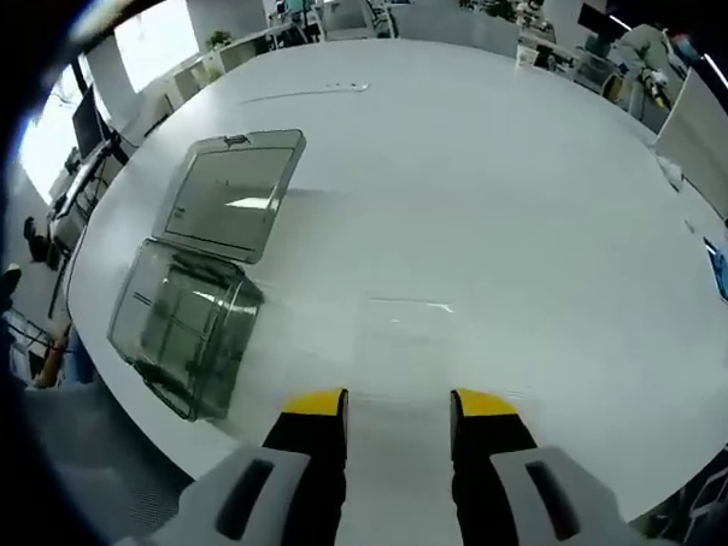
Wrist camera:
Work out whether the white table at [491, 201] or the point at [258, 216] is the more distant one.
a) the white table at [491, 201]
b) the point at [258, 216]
a

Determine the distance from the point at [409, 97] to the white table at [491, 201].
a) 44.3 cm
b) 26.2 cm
b

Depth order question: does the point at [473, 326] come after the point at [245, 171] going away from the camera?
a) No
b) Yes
a

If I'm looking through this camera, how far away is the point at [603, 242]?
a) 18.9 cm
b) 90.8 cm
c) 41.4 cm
a

